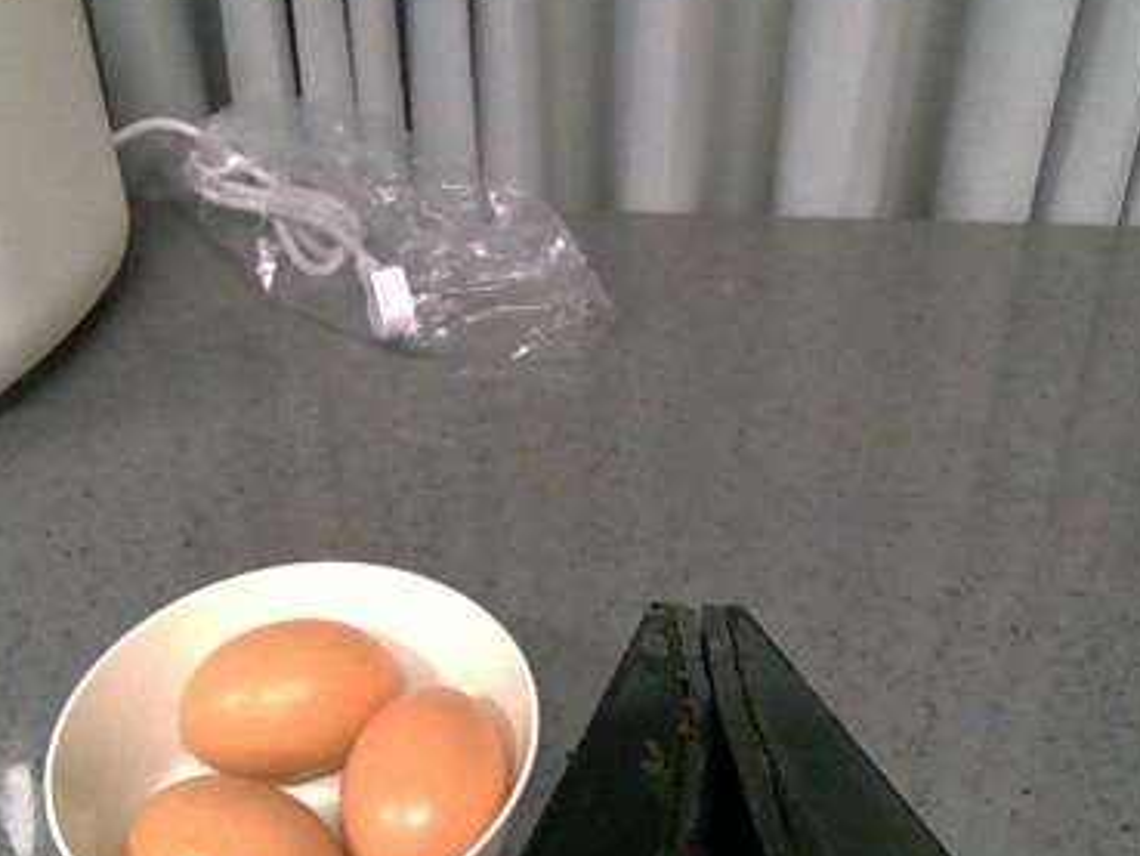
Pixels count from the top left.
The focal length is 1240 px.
[request] Please work out how wide the egg @ x=424, y=783 is. Answer in cm. Return JSON.
[reply] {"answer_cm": 4.7}
[request] Find the depth of the egg @ x=424, y=783. Answer in cm. Return JSON.
[reply] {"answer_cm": 29.1}
[request] how far between the egg @ x=424, y=783 and the bowl @ x=115, y=752
Answer in cm. Return JSON.
[reply] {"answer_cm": 8.5}
